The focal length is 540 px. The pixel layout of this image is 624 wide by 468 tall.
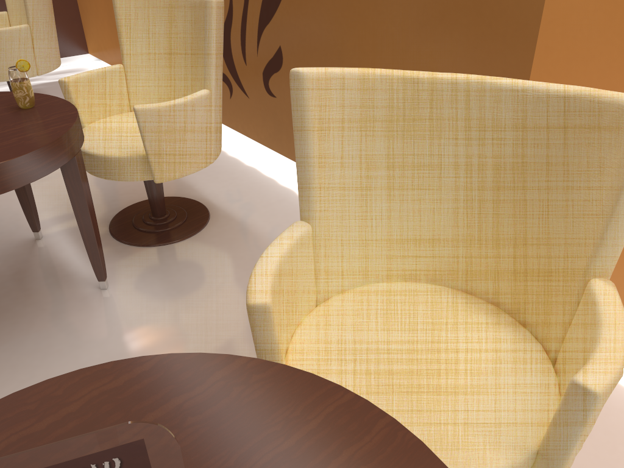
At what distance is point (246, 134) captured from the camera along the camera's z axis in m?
3.30

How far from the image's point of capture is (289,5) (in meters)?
2.55

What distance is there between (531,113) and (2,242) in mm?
2338

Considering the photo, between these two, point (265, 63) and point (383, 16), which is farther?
point (265, 63)

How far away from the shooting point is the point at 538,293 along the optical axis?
1220mm

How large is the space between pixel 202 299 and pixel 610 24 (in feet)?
5.33

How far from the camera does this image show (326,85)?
1162mm

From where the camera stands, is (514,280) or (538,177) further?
(514,280)

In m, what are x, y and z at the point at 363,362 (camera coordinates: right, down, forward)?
(0.11, 0.28, 1.17)

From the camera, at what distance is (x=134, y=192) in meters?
2.90

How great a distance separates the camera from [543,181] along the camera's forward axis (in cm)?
116

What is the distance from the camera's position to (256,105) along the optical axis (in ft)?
10.2

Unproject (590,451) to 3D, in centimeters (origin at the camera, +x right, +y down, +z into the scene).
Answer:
(78, 61, 151)

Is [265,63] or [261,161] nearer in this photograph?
[265,63]

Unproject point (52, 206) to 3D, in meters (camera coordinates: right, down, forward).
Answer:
(-1.34, -0.14, 2.78)

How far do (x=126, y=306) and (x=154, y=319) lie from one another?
0.15 m

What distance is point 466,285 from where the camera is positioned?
4.52ft

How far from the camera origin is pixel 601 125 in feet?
3.38

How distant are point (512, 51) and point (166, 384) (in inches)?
59.0

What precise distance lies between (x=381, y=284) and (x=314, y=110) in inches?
19.6

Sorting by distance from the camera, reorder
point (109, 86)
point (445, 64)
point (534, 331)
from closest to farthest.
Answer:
point (534, 331)
point (445, 64)
point (109, 86)

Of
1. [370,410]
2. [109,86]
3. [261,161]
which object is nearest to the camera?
[370,410]

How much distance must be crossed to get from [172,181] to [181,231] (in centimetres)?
57
